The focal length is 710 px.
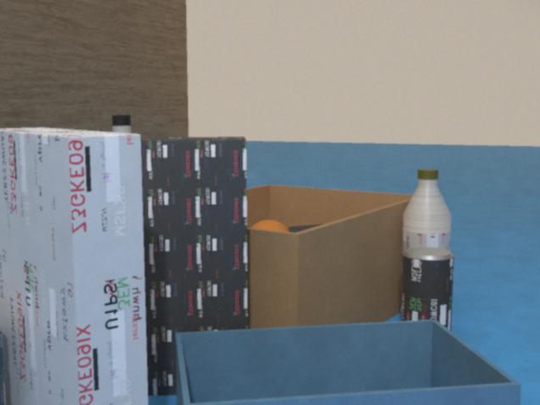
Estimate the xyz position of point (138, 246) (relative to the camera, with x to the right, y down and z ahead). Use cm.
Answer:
(-10.4, 3.5, 55.9)

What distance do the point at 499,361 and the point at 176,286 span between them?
41.8 centimetres

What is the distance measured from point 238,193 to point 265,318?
0.181 metres

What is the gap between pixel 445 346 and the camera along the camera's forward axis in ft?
2.489

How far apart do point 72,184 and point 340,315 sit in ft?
1.619

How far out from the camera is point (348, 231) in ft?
3.034

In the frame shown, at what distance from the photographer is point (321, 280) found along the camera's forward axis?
2.861ft

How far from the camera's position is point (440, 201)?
40.94 inches

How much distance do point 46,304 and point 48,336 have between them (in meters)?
0.027

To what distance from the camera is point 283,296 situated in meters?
0.836

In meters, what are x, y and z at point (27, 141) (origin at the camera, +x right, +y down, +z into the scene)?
(-0.200, -0.050, 0.581)

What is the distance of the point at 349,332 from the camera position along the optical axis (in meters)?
0.778

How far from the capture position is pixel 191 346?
750 mm

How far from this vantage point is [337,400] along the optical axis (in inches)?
23.23

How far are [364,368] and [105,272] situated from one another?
35.8cm

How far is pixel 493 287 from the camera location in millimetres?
1243

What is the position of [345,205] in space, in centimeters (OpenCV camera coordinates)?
(12.9, 0.5, 121.9)

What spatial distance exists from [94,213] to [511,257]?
3.739 ft
